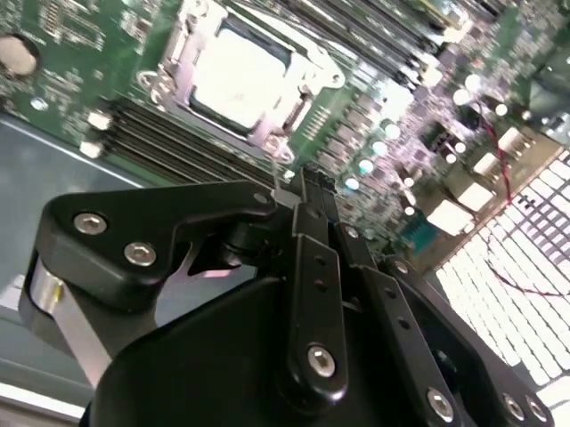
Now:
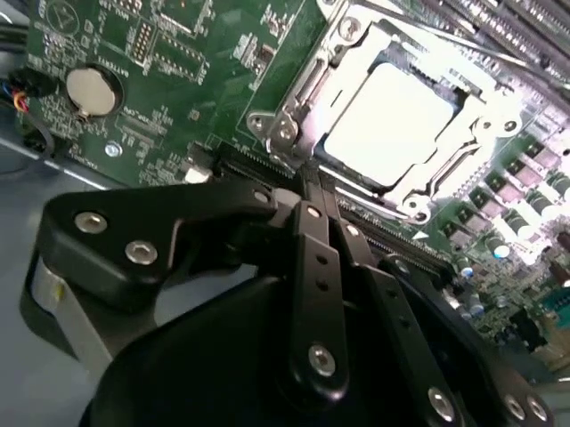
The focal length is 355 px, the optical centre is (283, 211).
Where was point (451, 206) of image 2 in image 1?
[307, 147]
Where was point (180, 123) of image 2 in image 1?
[88, 81]
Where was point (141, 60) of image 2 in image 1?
[52, 32]
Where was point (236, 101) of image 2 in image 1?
[128, 63]
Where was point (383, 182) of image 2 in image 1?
[245, 125]
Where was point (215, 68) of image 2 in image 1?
[109, 37]
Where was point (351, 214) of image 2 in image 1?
[230, 156]
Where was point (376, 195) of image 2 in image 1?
[243, 137]
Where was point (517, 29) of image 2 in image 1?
[321, 4]
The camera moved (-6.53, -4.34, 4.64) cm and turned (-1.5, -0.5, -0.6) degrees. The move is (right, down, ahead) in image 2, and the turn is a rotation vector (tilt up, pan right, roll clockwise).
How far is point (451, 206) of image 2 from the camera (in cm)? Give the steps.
Same point in image 1: (307, 147)
Lens distortion: small
With the camera's turn undone = (307, 147) rotated by (1.5, 0.5, 0.6) degrees = (311, 138)
Parallax in x = 311 - 451 = -140 px
Pixels from centre = 311 - 283 = 28 px
Depth = (focal length * move right - pixels from centre * move ahead) / parallax = (355 * (-6.53) - 28 * 4.64) / (-140) = (-2318.15 - 129.92) / (-140) = -2448.07 / (-140) = 17.5 cm
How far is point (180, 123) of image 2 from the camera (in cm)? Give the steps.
Same point in image 1: (88, 81)
Lens distortion: small
With the camera's turn undone = (88, 81) rotated by (1.5, 0.5, 0.6) degrees = (92, 69)
Parallax in x = 92 - 180 = -88 px
Pixels from centre = 92 - 283 = -191 px
Depth = (focal length * move right - pixels from centre * move ahead) / parallax = (355 * (-6.53) - (-191) * 4.64) / (-88) = (-2318.15 - (-886.24)) / (-88) = -1431.91 / (-88) = 16.3 cm
